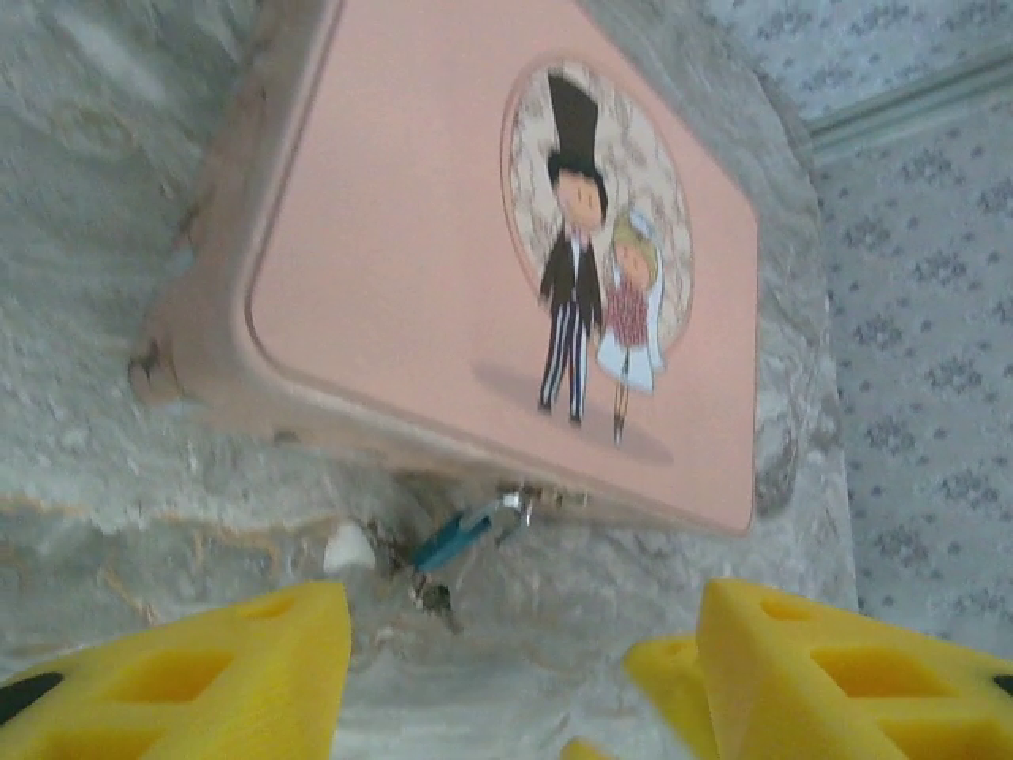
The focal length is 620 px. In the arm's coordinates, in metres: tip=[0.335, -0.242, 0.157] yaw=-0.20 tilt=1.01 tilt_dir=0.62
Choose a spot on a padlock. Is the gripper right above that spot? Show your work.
Padlock: at (459, 535)
Spot straight below the gripper: (181, 567)
Error right in the image ≈ 0.082 m
Error up in the image ≈ 0.009 m
Image right, in the arm's axes = (cos(yaw), sin(yaw)) = (cos(-0.20), sin(-0.20)) = (0.980, -0.199)
Image up, in the arm's axes = (-sin(yaw), cos(yaw)) = (0.199, 0.980)
Move = error right * image right + error up * image up = 0.082 * (0.980, -0.199) + 0.009 * (0.199, 0.980) = (0.082, -0.007) m
Target = tip + move = (0.335, -0.242) + (0.082, -0.007) = (0.417, -0.249) m
Distance to move = sqrt(0.082^2 + (-0.007)^2) = 0.082 m
Lined up (within 0.02 m)? 0.082 >= 0.02, so no
